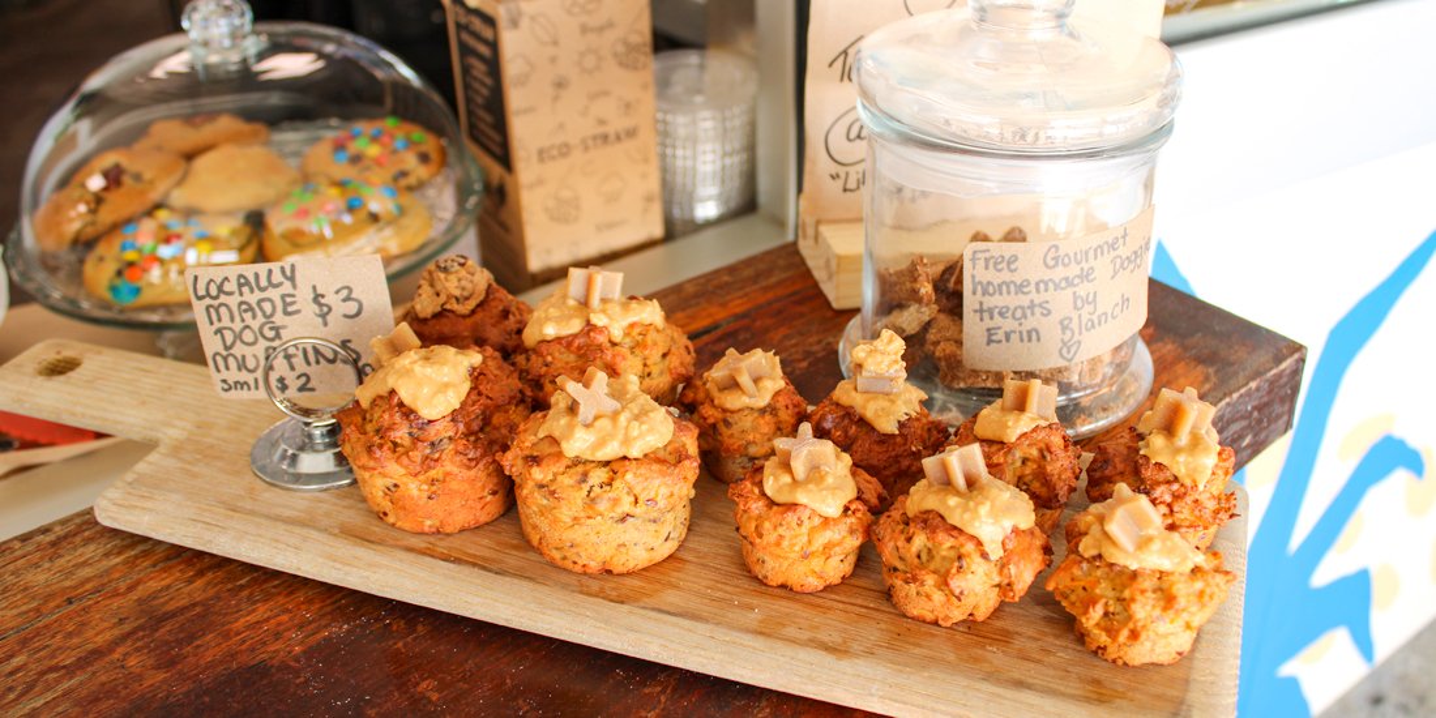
How long does the paper card on table seen at (286,316) measure from end to end (metres)? Leave out the unit.
0.075
How long is the cookie with colorful sprinkles seen at (166,255) at its longest point (metres)? Leave out the unit.
0.088
Give me the direct distance from the cookie with colorful sprinkles seen at (166,255) to the paper card on table seen at (286,316). [metres] Leave out the unit.
0.184
